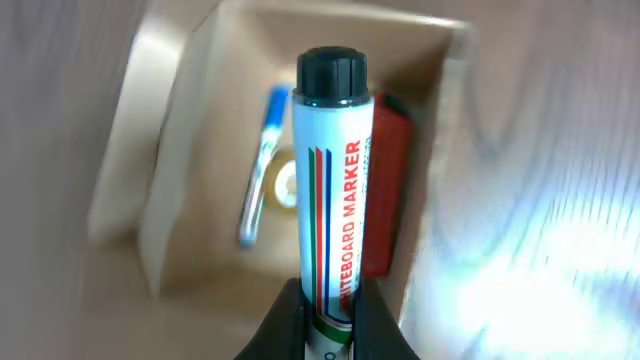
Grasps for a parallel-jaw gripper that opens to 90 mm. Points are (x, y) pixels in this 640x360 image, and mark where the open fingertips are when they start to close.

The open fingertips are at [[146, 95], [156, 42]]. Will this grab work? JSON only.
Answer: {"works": false, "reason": "finger_hits_object"}

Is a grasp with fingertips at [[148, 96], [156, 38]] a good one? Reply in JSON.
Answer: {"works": false, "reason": "finger_hits_object"}

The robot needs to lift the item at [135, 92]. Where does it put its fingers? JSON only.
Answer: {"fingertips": [[120, 81], [173, 82]]}

